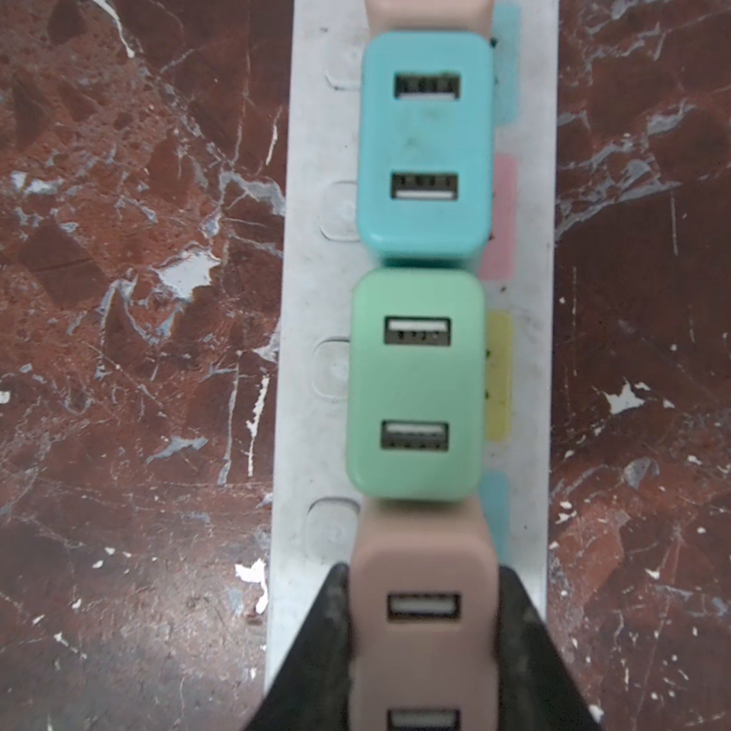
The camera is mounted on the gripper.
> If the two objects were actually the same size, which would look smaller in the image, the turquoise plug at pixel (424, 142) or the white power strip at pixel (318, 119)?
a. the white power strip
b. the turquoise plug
a
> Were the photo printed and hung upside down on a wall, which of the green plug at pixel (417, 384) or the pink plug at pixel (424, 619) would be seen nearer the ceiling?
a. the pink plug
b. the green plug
a
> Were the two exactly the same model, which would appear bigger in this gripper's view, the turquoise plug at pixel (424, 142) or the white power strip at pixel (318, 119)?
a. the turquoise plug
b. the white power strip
a
